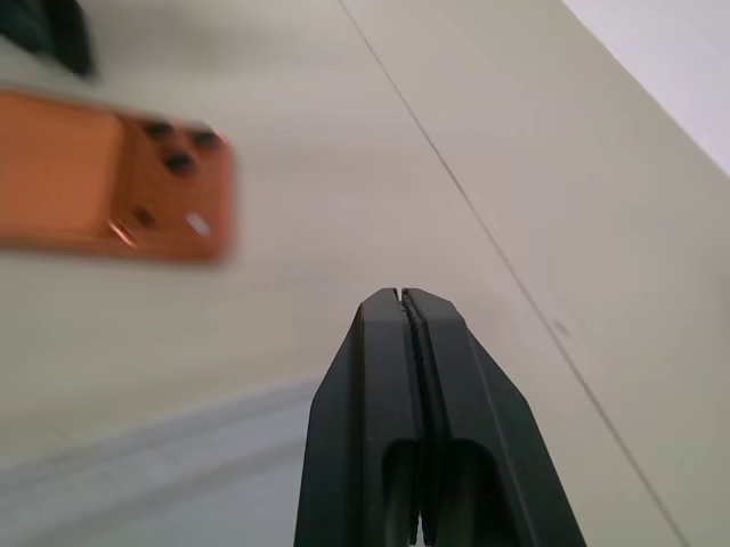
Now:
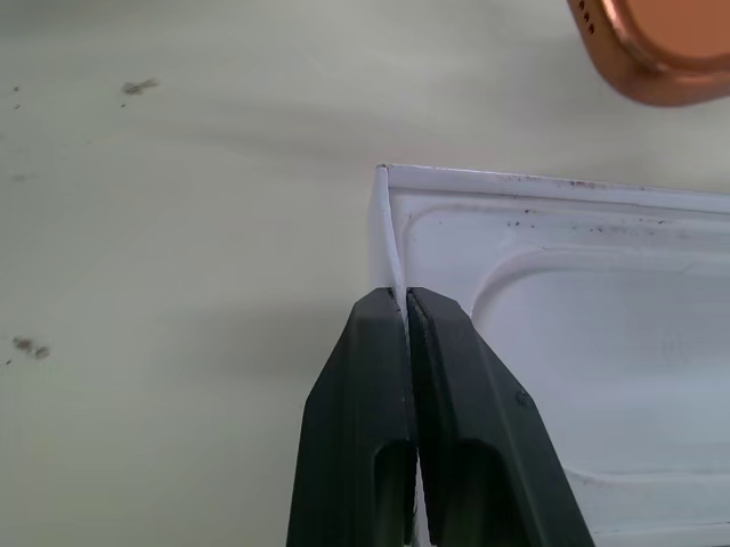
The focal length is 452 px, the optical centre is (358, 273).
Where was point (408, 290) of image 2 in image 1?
on the gripper
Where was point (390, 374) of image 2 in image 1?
on the gripper
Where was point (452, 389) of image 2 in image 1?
on the gripper
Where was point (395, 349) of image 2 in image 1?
on the gripper
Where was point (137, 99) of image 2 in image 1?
out of view
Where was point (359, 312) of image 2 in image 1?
on the gripper
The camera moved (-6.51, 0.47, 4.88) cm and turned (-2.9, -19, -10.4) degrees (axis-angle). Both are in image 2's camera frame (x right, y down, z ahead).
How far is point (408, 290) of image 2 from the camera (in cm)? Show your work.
Match in image 1: it moves with the camera, so can't triangulate
Estimated depth ≈ 9.0 cm
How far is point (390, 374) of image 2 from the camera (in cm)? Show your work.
Match in image 1: it moves with the camera, so can't triangulate
Estimated depth ≈ 6.6 cm
